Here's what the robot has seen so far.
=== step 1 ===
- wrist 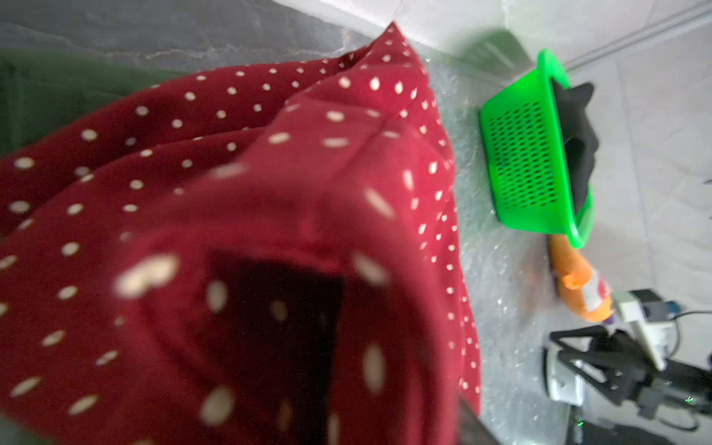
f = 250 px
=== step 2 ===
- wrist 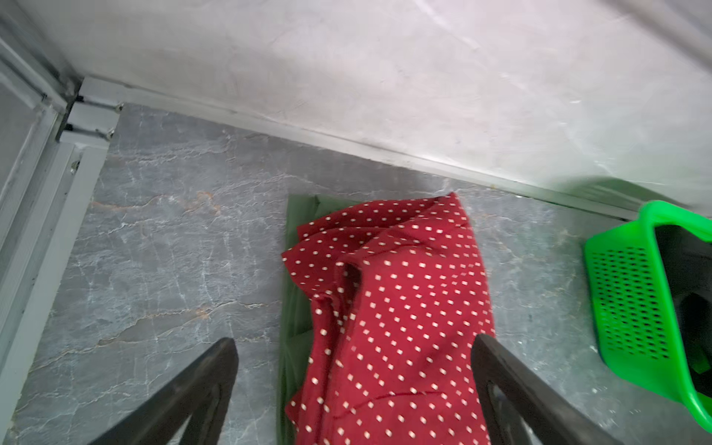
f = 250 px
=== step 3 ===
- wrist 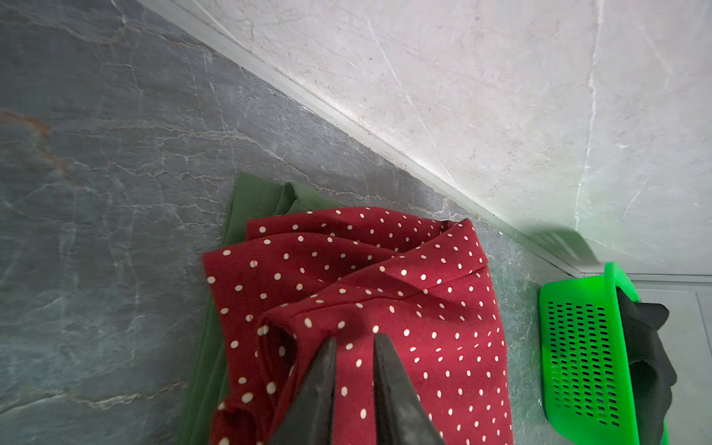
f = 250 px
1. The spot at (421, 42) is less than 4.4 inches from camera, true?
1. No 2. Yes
1. No
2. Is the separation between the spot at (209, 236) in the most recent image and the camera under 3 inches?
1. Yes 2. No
2. No
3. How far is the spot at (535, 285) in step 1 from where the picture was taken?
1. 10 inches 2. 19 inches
2. 19 inches
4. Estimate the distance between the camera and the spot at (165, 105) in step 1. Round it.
4 inches.
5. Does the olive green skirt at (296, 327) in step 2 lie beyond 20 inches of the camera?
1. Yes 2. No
2. No
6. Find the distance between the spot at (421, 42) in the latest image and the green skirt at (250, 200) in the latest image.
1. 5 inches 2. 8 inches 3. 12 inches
1. 5 inches
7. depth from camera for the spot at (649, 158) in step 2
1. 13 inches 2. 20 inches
1. 13 inches
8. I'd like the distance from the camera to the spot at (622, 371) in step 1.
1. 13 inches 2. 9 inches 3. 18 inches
1. 13 inches
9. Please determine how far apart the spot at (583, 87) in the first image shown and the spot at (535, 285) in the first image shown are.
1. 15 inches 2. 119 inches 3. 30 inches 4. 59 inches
1. 15 inches
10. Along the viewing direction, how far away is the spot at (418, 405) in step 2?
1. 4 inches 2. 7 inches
2. 7 inches
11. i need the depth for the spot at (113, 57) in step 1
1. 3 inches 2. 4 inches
2. 4 inches
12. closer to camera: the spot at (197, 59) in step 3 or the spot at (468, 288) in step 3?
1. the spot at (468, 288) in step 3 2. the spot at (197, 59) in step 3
2. the spot at (197, 59) in step 3
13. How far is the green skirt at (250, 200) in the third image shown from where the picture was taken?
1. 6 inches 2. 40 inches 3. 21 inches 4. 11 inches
1. 6 inches
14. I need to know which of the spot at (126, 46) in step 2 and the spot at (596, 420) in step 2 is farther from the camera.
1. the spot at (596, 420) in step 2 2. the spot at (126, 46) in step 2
1. the spot at (596, 420) in step 2
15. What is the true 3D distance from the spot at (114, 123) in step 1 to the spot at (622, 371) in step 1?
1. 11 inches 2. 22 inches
2. 22 inches
